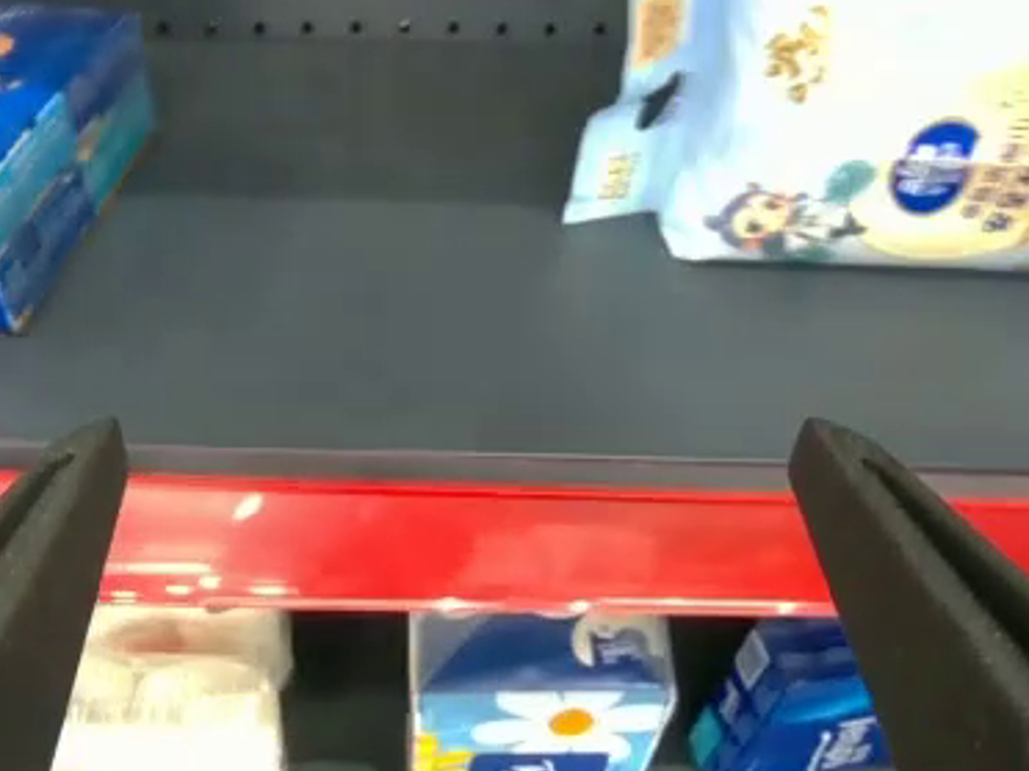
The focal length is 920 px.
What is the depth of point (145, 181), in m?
0.380
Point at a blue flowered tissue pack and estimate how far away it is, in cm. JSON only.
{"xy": [850, 122], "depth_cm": 29.5}
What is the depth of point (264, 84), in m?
0.441
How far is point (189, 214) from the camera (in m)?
0.362
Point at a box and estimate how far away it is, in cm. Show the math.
Pixel: (543, 692)
Opposite edges: (413, 729), (659, 729)
Size in pixels = 659 − 413 = 246 px
Actual size ≈ 13.2 cm
Distance = focal length × actual size / size in pixels = 920 × 13.2 / 246 = 49.4 cm
